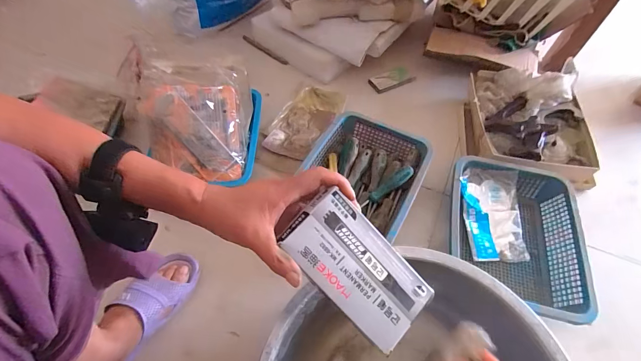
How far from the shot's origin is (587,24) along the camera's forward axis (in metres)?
0.796

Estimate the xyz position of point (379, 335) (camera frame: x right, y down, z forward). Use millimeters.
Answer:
(56, 146, 300)

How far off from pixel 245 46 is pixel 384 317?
3.083 ft

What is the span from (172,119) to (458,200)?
22.74 inches

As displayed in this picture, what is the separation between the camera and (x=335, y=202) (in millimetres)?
300

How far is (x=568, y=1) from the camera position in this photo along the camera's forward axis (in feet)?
2.481

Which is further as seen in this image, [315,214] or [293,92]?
[293,92]

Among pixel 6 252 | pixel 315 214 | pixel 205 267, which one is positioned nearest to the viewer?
pixel 6 252

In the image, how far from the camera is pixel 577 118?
72.3 centimetres

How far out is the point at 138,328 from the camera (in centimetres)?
48.8

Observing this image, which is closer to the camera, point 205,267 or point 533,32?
point 205,267

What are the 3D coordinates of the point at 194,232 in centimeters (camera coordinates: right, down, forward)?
(-24.9, 10.3, 62.8)

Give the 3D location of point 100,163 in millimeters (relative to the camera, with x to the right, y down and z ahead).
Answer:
(-200, -16, 290)

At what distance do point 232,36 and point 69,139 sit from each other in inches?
33.21

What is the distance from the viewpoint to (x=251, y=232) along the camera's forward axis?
28.5cm

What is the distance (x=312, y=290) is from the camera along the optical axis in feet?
1.419

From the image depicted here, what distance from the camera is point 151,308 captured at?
50.9 cm

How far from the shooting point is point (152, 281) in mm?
542

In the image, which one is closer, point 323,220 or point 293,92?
point 323,220

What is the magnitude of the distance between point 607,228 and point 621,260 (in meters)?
0.068

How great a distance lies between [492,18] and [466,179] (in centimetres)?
47.8

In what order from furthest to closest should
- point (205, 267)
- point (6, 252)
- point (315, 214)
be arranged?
1. point (205, 267)
2. point (315, 214)
3. point (6, 252)

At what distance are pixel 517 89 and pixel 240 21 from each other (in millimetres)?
825
